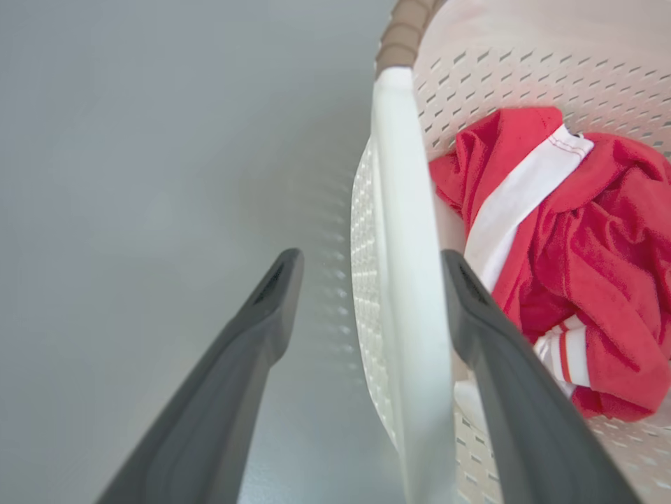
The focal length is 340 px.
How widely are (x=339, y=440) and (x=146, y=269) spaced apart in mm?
160

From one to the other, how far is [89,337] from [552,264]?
25.5cm

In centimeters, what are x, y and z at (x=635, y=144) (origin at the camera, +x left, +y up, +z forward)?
(-17.3, 6.2, 17.9)

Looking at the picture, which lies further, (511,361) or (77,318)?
(77,318)

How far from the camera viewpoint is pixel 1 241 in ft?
0.627

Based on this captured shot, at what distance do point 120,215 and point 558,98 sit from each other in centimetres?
25.5

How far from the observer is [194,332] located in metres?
0.210

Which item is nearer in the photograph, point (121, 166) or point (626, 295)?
point (626, 295)

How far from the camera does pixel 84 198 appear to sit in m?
0.201

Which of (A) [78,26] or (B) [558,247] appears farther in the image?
(A) [78,26]

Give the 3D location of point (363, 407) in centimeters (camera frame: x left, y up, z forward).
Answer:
(-1.9, -10.3, 22.8)

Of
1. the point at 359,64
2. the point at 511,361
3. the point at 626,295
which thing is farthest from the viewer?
the point at 359,64

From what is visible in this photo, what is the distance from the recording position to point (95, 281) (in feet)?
0.659

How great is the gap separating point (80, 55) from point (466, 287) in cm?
25.4

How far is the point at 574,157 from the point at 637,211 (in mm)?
42

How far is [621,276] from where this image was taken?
0.523 ft

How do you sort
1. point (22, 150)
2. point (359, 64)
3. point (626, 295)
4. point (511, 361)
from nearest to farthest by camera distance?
point (511, 361) → point (626, 295) → point (22, 150) → point (359, 64)

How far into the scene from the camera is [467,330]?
8.2 centimetres

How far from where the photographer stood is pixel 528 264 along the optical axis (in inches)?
6.79

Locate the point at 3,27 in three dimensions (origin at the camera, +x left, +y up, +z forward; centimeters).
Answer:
(19.6, 13.1, 19.5)

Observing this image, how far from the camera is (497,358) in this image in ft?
0.236

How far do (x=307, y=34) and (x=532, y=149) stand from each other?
0.553 ft

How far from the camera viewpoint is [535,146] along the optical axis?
0.592 feet
